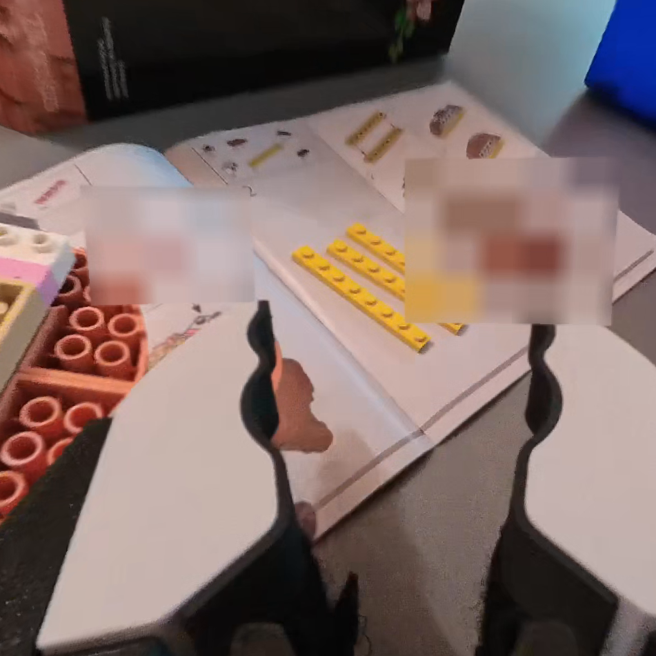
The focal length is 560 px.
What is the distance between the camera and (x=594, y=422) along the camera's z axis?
3.22 inches

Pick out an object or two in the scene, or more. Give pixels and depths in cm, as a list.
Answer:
- open instruction booklet (310, 196): 25.9 cm

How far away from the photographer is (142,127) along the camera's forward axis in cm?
27.1

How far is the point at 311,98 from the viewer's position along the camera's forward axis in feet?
1.02

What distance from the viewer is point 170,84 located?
0.27m

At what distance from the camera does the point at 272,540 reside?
2.81 inches

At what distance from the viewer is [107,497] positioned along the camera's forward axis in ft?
0.27

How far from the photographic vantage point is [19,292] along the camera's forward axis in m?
0.13

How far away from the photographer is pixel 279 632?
60 mm
